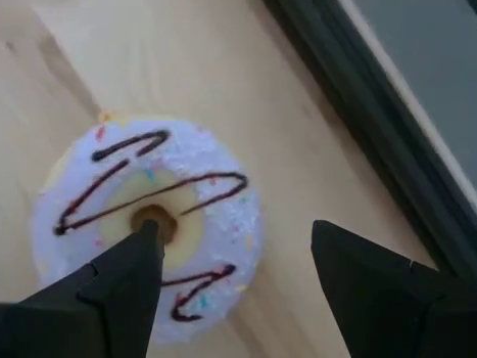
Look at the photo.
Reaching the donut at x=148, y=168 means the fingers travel 3.2 cm left, 1.6 cm up and 1.7 cm forward.
